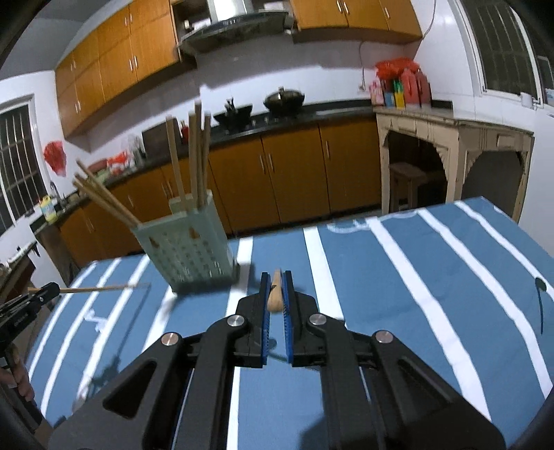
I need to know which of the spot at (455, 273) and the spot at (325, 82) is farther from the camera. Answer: the spot at (325, 82)
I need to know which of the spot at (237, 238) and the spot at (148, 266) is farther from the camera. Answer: the spot at (237, 238)
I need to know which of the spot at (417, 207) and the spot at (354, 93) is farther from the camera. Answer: the spot at (354, 93)
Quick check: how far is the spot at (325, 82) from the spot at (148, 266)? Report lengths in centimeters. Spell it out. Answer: one hundred ninety-three centimetres
